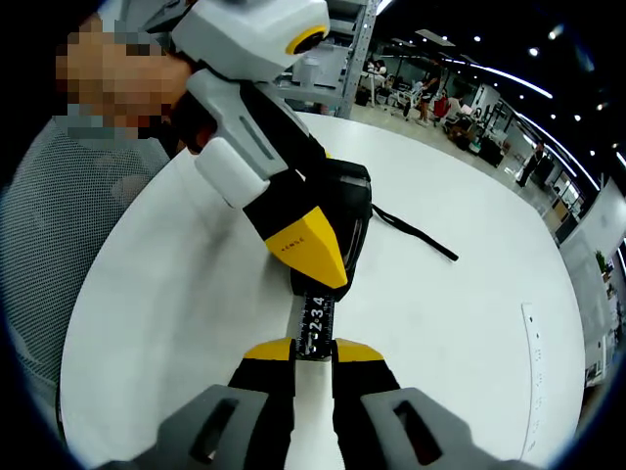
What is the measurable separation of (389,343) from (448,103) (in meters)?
4.98

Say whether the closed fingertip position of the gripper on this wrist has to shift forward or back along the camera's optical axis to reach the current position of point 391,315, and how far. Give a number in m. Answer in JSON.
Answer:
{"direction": "forward", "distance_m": 0.036}

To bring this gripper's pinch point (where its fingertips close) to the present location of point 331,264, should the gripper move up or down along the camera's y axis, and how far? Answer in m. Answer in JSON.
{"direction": "up", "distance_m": 0.050}

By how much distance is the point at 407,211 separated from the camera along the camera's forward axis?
25.2 cm

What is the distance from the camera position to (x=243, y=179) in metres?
0.08

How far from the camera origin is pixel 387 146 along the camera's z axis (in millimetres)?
381

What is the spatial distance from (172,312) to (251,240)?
9.9 centimetres

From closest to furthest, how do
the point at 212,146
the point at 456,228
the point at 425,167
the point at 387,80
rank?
the point at 212,146
the point at 456,228
the point at 425,167
the point at 387,80

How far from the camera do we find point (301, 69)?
76.5 centimetres

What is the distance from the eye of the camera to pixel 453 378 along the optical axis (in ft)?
0.42

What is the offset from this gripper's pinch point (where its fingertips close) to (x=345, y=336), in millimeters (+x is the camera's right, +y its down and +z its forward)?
(17, 11, 21)

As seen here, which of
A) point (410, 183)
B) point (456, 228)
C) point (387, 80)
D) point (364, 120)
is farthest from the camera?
point (387, 80)

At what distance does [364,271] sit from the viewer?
0.18 m

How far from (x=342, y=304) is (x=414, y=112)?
4961 millimetres

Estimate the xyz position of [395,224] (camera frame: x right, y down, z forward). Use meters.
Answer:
(0.089, -0.019, 0.227)

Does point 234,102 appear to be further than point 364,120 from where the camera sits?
No

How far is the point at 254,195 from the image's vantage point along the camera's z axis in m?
0.08

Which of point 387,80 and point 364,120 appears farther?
point 387,80

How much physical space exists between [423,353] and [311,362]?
9.6cm

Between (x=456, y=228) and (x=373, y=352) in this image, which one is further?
(x=456, y=228)

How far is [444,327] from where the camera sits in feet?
0.52

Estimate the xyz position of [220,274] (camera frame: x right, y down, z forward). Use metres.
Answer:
(-0.082, 0.028, 0.160)

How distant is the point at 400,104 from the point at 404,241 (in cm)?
444.5

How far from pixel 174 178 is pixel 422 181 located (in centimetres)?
38.7

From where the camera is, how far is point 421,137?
262.2cm

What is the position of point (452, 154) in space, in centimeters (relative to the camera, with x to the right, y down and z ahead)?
(208.4, -135.7, 252.4)

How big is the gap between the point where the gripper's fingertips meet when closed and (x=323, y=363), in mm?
26
